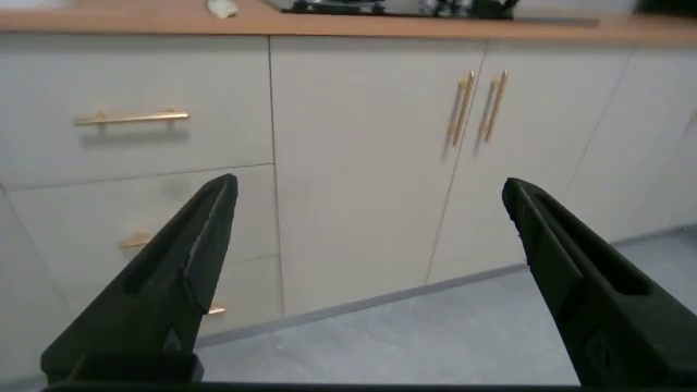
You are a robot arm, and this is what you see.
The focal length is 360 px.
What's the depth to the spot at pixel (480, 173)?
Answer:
I'd say 33.5 inches.
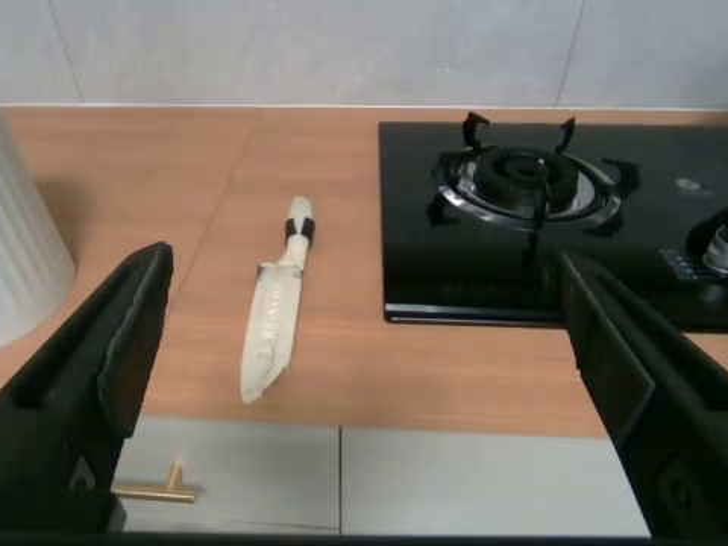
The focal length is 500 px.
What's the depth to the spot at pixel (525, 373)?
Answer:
I'd say 15.2 inches.
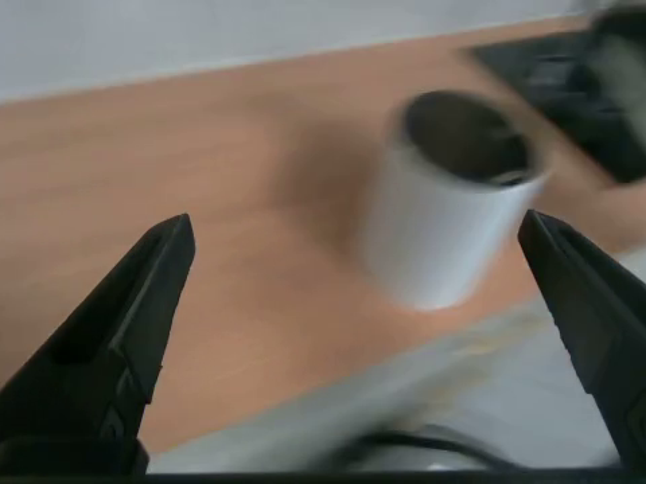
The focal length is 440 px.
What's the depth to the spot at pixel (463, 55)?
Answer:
I'd say 33.6 inches.
